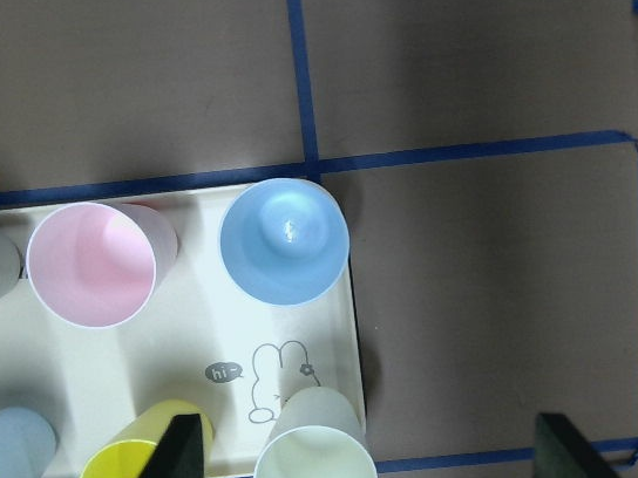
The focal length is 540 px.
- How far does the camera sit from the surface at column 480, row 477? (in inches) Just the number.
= 16.9
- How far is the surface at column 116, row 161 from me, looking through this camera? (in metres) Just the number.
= 0.398
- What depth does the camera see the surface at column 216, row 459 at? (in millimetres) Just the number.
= 430
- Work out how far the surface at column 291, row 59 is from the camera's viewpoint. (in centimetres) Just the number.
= 38.3
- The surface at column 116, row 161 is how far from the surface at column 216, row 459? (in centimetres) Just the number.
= 24.1
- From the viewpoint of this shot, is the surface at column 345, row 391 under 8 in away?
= no
